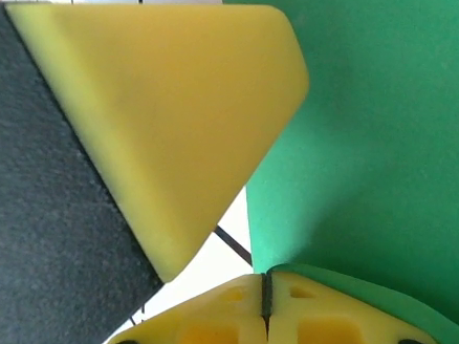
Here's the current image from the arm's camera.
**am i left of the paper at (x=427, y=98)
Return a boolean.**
True

